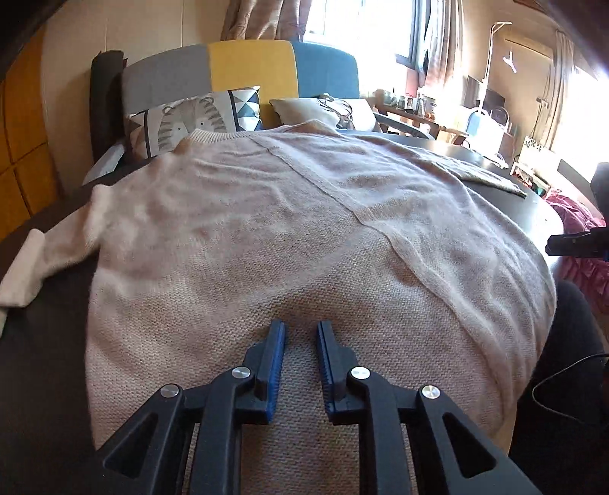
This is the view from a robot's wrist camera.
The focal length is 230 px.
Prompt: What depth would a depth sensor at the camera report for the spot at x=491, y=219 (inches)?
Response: 8.7 inches

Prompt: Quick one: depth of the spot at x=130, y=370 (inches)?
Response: 3.6 inches

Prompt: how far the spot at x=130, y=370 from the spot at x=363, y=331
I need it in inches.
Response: 5.0 inches

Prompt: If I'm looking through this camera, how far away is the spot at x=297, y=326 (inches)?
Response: 4.6 inches

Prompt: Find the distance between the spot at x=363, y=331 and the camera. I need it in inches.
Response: 4.6 inches

